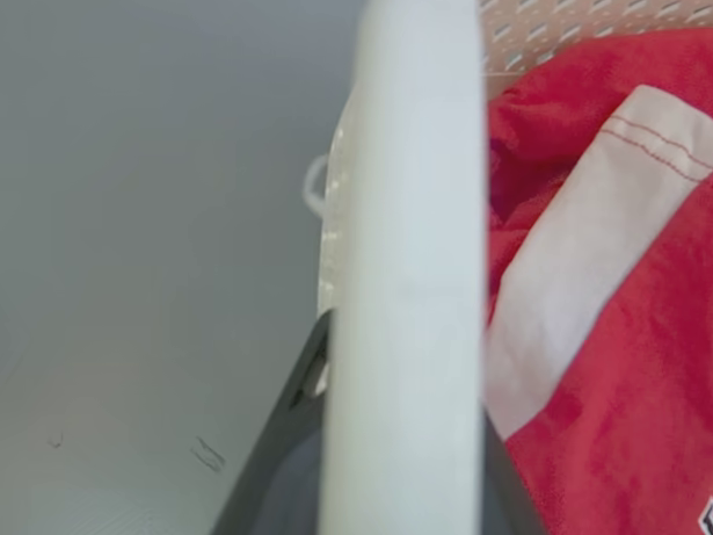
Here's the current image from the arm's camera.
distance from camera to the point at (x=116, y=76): 296 millimeters.
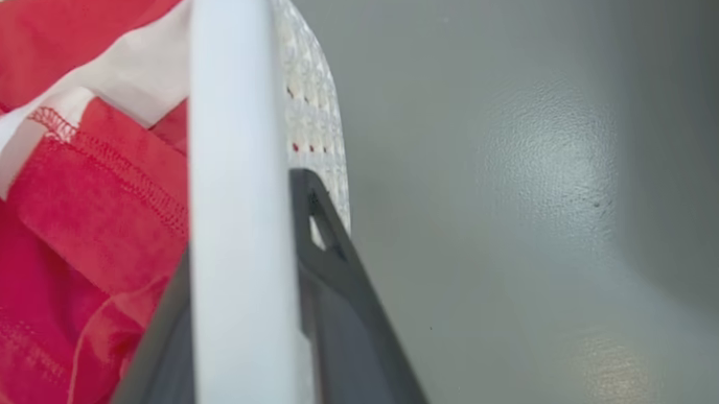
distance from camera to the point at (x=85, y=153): 120 millimeters.
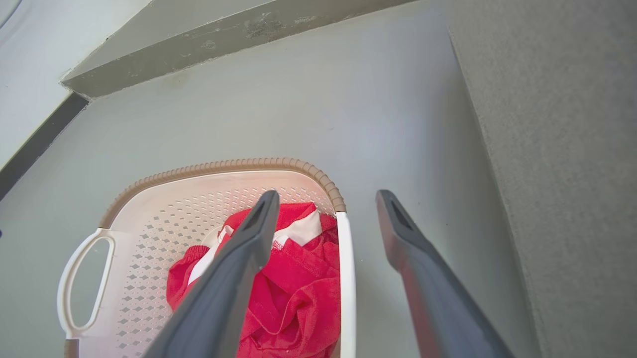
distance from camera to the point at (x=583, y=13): 79 millimeters.
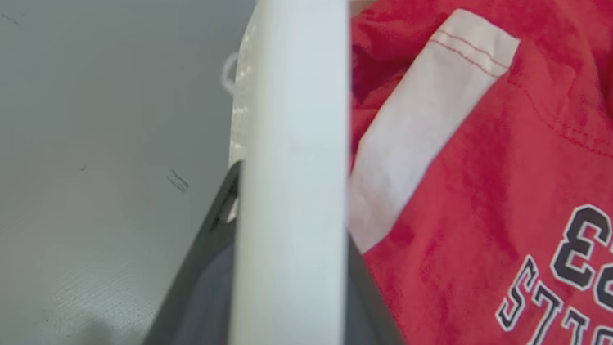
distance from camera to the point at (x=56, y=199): 285 millimeters.
